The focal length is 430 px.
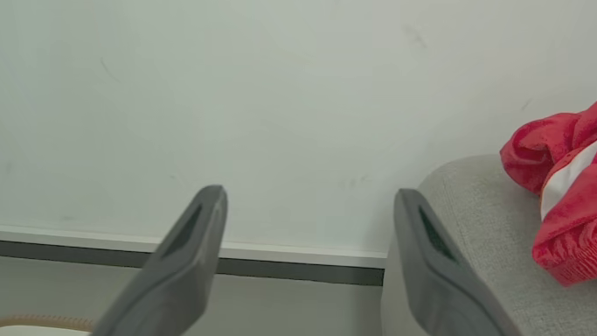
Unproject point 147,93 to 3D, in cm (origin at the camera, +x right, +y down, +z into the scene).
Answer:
(-22.1, -10.9, 62.8)

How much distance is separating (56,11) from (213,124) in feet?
0.84

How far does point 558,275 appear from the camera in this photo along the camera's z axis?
0.26 meters

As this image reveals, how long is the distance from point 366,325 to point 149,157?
439 millimetres

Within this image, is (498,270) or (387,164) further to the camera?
(387,164)

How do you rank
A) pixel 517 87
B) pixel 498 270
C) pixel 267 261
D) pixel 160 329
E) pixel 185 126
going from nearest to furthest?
pixel 160 329, pixel 498 270, pixel 517 87, pixel 185 126, pixel 267 261

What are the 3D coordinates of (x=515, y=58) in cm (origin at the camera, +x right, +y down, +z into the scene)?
(28.3, -14.5, 54.7)

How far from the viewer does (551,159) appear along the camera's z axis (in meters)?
0.33

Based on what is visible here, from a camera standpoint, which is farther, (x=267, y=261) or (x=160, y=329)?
(x=267, y=261)

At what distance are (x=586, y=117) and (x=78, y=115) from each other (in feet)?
2.15

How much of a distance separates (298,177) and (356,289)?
0.785ft

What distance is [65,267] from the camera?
2.602 feet

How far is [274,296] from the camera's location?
2.416 feet

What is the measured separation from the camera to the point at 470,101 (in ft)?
1.91

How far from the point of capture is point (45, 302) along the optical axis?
28.36 inches

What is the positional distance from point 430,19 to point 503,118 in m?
0.18

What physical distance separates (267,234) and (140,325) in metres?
0.67

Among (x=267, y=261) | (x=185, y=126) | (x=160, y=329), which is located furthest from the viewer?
(x=267, y=261)

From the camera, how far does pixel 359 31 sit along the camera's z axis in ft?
1.82

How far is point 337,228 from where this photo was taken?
0.71 metres

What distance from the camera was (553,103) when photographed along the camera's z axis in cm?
57.0

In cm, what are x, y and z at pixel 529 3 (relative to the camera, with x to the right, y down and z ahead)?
(28.5, -20.5, 51.4)

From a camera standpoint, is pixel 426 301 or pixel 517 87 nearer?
pixel 426 301
